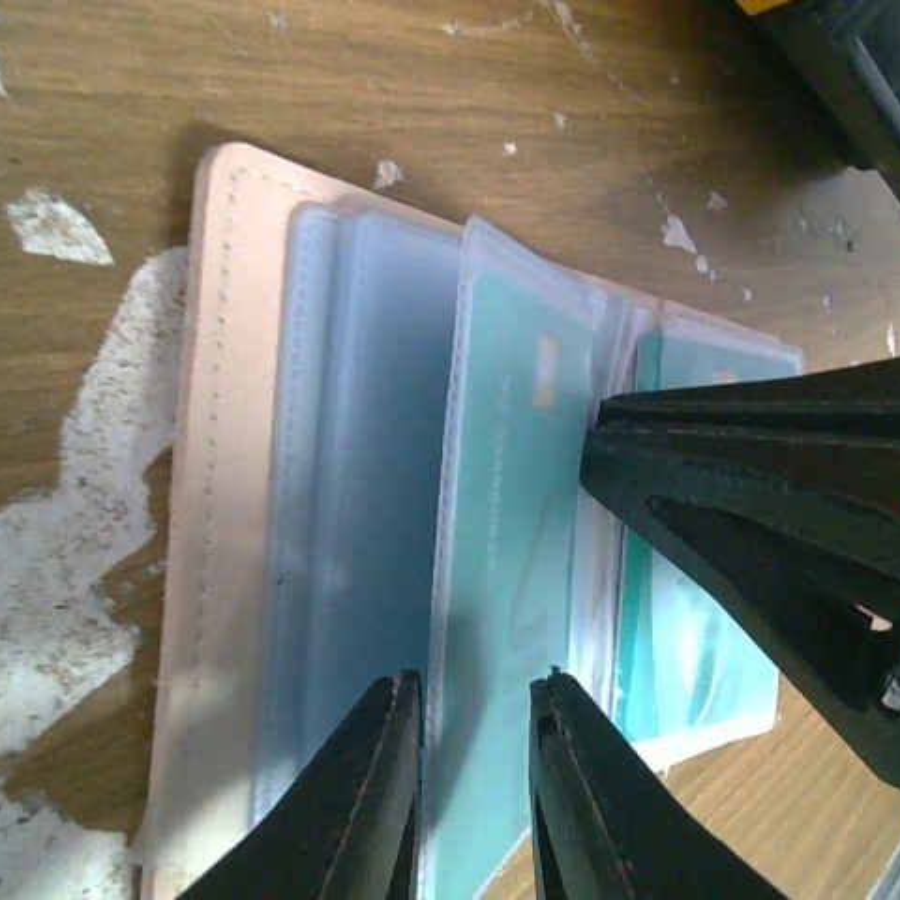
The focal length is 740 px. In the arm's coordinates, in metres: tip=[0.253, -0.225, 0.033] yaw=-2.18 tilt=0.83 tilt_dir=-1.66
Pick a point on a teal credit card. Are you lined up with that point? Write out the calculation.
Teal credit card: pixel (520, 375)
Spot straight below the gripper: (422, 698)
Error right in the image ~ 0.022 m
Error up in the image ~ 0.046 m
Image right, in the arm's axes = (cos(yaw), sin(yaw)) = (cos(-2.18), sin(-2.18)) = (-0.572, -0.820)
Image up, in the arm's axes = (-sin(yaw), cos(yaw)) = (0.820, -0.572)
Move = error right * image right + error up * image up = 0.022 * (-0.572, -0.820) + 0.046 * (0.820, -0.572) = (0.025, -0.044) m
Target = tip + move = (0.253, -0.225) + (0.025, -0.044) = (0.278, -0.269) m
Distance to move = sqrt(0.025**2 + (-0.044)**2) = 0.051 m
Lined up (within 0.02 m)? 0.051 >= 0.02, so no
